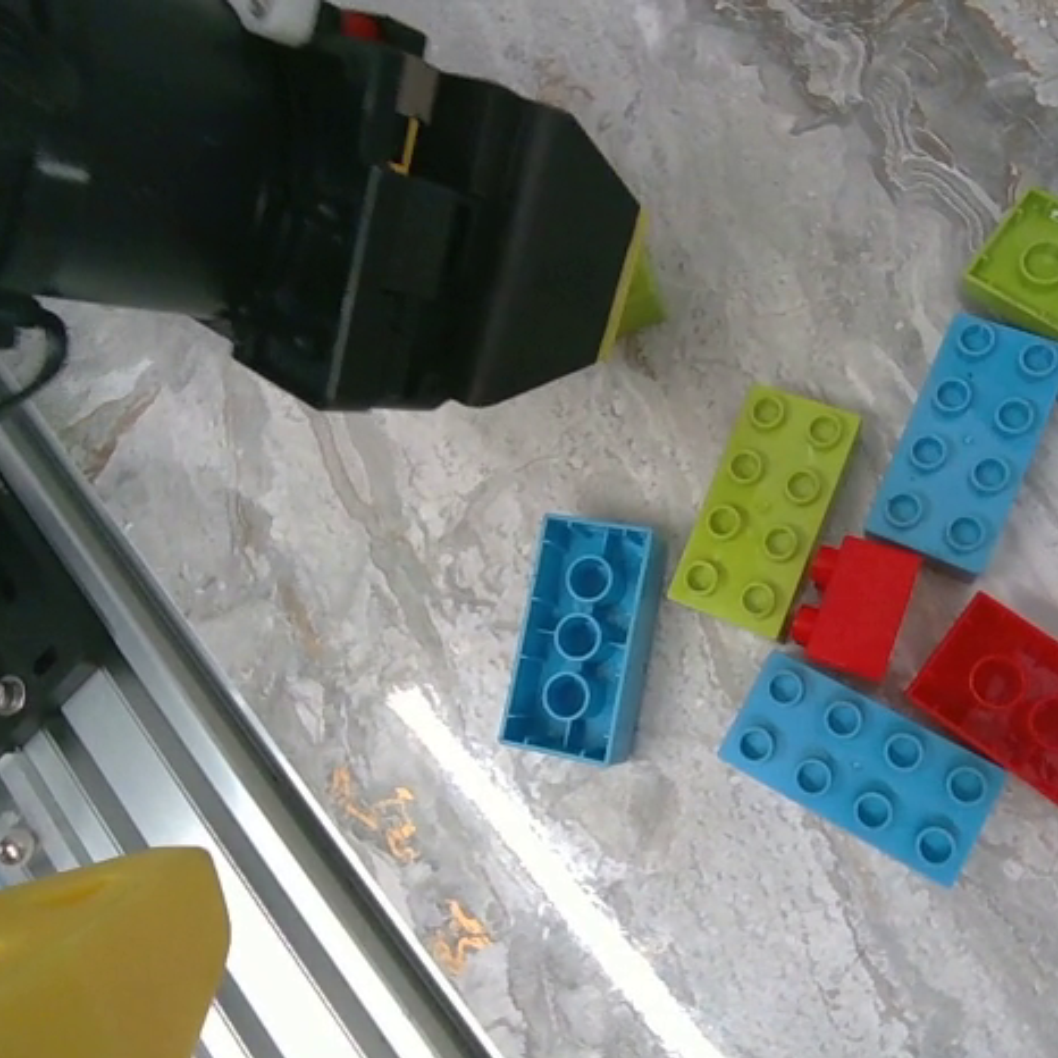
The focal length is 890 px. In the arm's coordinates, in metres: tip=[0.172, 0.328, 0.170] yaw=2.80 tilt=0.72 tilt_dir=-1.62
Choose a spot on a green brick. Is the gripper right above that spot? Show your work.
Green brick: at (773, 486)
Going straight down, the gripper lands at: (792, 809)
Error right in the image ~ 0.001 m
Error up in the image ~ 0.083 m
Image right, in the arm's axes = (cos(yaw), sin(yaw)) = (cos(2.80), sin(2.80)) = (-0.942, 0.335)
Image up, in the arm's axes = (-sin(yaw), cos(yaw)) = (-0.335, -0.942)
Move = error right * image right + error up * image up = 0.001 * (-0.942, 0.335) + 0.083 * (-0.335, -0.942) = (-0.029, -0.078) m
New position = tip + move = (0.172, 0.328) + (-0.029, -0.078) = (0.143, 0.250) m
Length of the move = sqrt((-0.029)**2 + (-0.078)**2) = 0.083 m
Lined up (within 0.02 m)? 0.083 >= 0.02, so no
